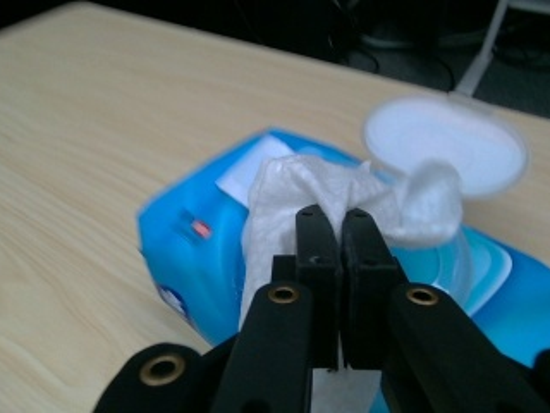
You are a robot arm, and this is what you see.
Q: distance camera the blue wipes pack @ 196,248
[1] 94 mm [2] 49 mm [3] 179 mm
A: [3] 179 mm
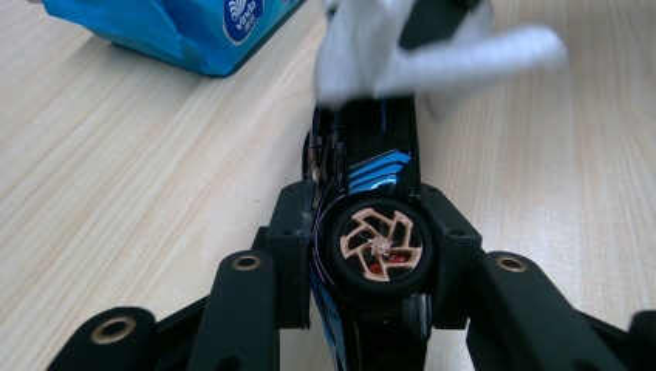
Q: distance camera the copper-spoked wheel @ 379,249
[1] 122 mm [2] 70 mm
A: [2] 70 mm
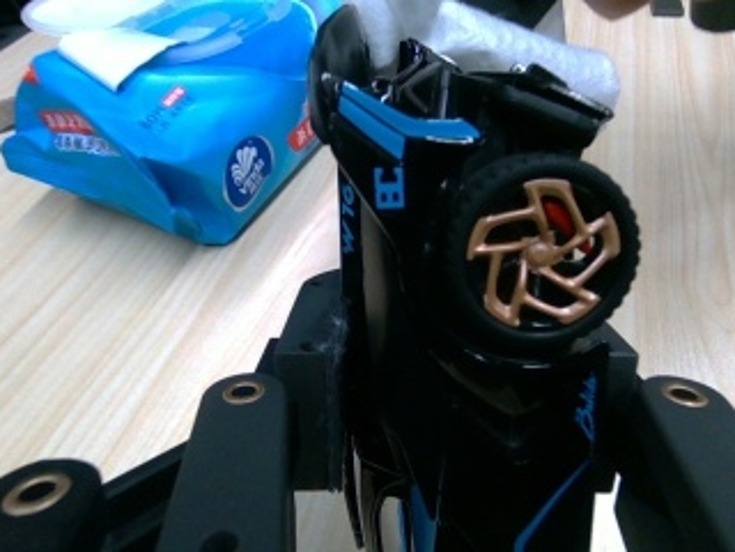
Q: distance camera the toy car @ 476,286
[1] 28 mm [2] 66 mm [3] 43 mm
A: [2] 66 mm
